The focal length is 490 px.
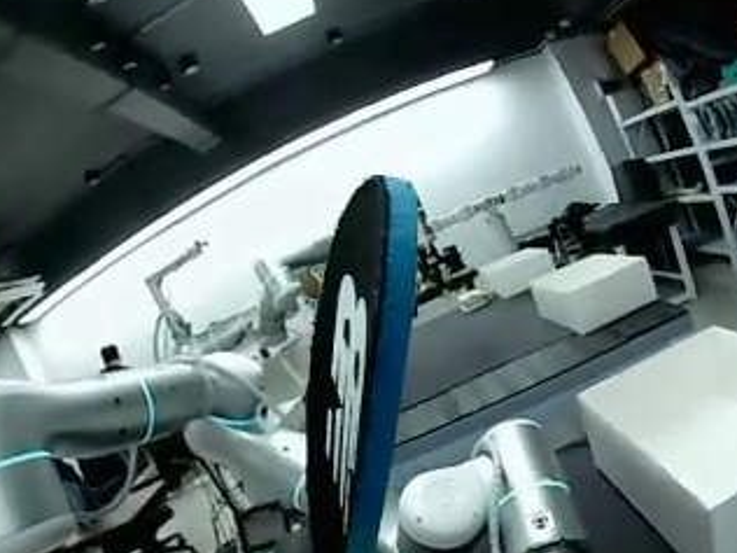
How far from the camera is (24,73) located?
1.99 metres

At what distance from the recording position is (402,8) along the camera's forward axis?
4291 mm

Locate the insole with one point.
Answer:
[353,423]

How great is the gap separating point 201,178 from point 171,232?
62.6cm

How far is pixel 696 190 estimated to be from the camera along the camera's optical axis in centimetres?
363.7

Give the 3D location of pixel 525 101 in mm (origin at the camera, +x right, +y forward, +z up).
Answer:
(1530, 4519, 1805)

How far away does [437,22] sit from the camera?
4466 mm

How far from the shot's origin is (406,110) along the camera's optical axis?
4.61m

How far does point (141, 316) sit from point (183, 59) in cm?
264.2

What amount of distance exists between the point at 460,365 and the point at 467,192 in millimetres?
3156

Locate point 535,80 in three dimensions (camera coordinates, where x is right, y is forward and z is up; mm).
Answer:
(1646, 4517, 2060)

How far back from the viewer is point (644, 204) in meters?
3.43

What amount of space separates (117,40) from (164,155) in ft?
6.78

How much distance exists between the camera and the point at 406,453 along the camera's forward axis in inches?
47.85

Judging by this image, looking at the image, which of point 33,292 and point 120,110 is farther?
point 33,292

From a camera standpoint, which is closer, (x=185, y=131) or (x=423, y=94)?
(x=185, y=131)

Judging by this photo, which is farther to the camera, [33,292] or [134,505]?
[33,292]

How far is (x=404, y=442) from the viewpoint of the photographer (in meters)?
1.23
